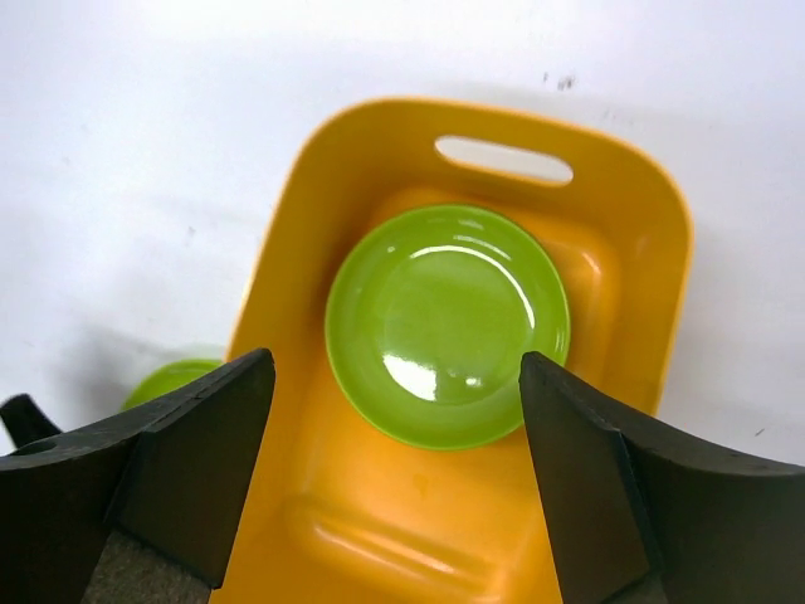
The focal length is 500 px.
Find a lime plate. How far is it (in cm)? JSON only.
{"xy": [448, 292], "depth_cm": 30.9}
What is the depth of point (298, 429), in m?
0.346
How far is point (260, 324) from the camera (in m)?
0.278
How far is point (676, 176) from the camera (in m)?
0.334
